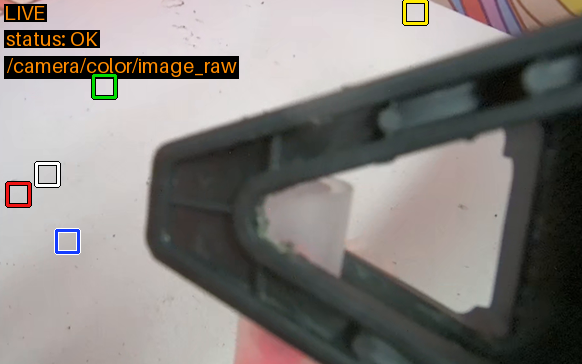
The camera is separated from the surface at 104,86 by 42.4 cm.
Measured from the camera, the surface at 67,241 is 30.7 cm away.
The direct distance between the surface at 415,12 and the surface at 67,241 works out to 49.8 cm.
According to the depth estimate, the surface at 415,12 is 58.9 cm from the camera.
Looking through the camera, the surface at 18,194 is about 32.8 cm away.
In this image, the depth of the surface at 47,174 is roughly 34.4 cm.
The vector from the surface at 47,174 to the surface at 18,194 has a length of 2.7 cm.
